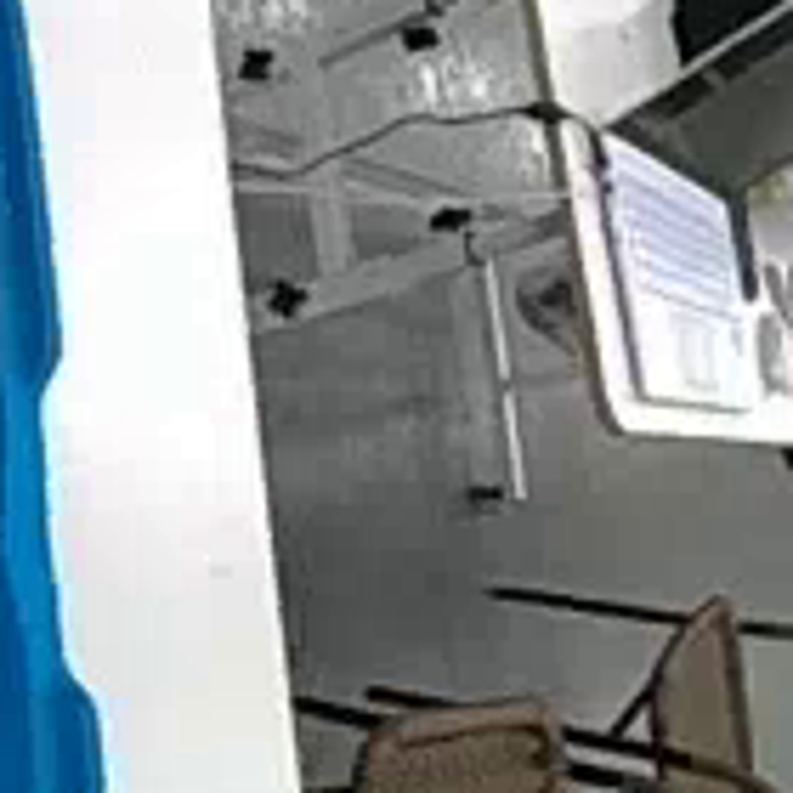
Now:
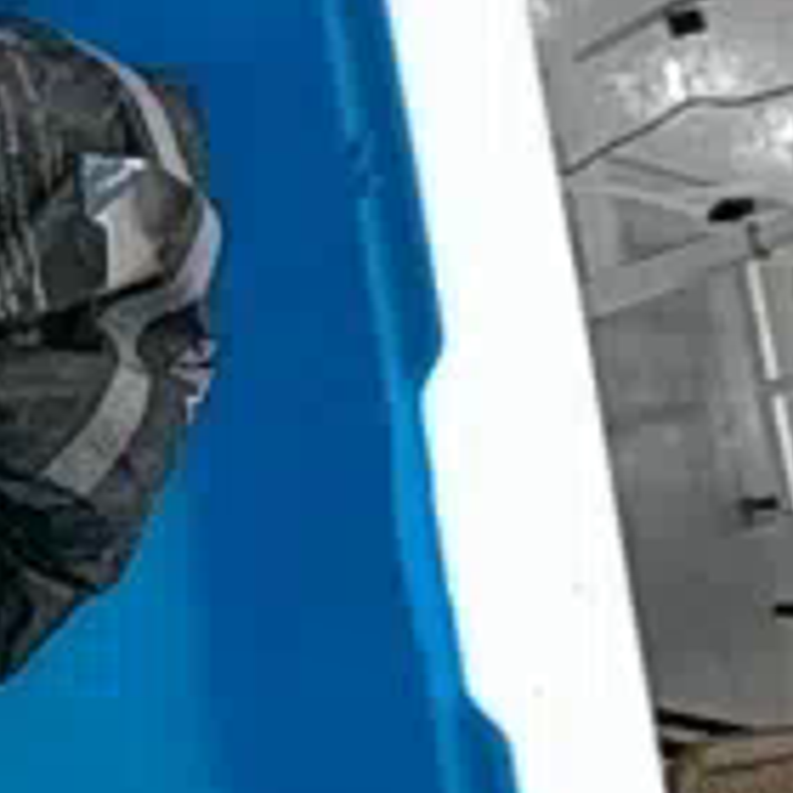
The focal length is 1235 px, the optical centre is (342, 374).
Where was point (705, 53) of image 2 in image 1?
[457, 62]
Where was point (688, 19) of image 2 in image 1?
[422, 36]
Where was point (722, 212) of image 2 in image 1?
[443, 220]
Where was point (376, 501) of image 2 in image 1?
out of view
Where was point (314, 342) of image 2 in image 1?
out of view
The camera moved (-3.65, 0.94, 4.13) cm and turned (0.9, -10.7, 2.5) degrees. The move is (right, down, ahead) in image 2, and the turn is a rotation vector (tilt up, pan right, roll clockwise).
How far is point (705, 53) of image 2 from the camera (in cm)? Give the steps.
Match in image 1: (457, 62)
Lens distortion: small
Corrected for the turn = (457, 62) rotated by (-0.9, 10.7, -2.5) degrees = (682, 62)
Parallax in x = 682 − 705 = -23 px
Pixels from centre = 682 − 342 = 340 px
Depth = (focal length × move right − pixels from centre × move ahead) / parallax = (1235 × (-3.65) − 340 × 4.13) / (-23) = (-4507.75 − 1404.2) / (-23) = -5911.95 / (-23) = 257.0 cm
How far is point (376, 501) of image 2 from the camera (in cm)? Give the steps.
Match in image 1: out of view, so can't triangulate
Depth ≈ 28.2 cm
